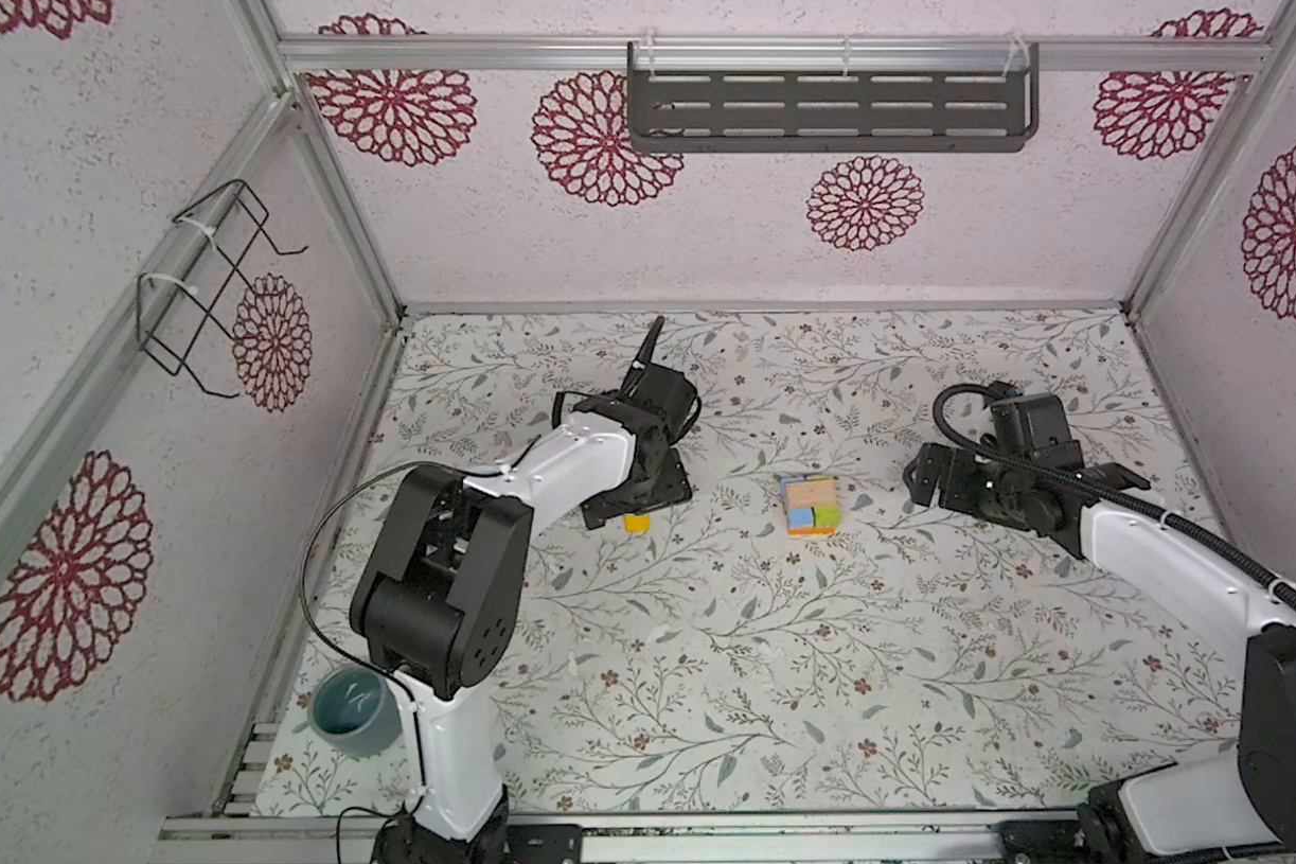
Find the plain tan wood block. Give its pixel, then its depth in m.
(817, 493), 0.969 m
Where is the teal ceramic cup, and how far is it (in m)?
(351, 708), 0.839 m
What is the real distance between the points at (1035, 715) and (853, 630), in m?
0.210
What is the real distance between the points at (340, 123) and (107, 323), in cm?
43.8
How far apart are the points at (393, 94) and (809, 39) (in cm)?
52.8
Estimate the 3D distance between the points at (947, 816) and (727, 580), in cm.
33.8
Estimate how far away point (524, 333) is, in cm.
121.2
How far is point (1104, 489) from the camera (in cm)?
63.7
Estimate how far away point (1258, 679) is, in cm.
45.8
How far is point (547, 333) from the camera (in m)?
1.215
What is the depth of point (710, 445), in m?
1.077
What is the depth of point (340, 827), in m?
0.725
